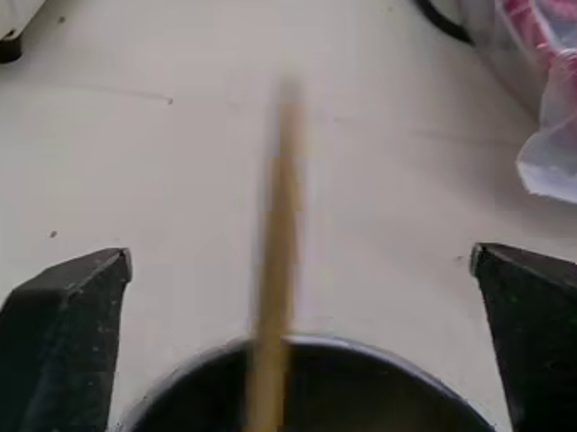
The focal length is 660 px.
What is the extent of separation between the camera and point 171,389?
0.262ft

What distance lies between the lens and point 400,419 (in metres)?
0.096

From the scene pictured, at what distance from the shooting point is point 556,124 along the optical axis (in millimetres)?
222

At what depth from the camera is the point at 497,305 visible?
0.301 feet

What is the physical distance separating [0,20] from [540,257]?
0.213 metres

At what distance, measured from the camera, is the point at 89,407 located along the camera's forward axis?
74mm

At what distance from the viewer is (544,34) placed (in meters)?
0.238

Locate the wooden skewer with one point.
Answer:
[272,339]

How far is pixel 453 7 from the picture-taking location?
0.343 metres

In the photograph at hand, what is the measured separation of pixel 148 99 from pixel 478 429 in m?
0.217

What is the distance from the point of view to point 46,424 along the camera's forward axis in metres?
0.062

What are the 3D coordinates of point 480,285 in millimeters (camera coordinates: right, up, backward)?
(28, -10, -97)

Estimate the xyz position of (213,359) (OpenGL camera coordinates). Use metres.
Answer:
(-0.009, -0.018, -0.081)
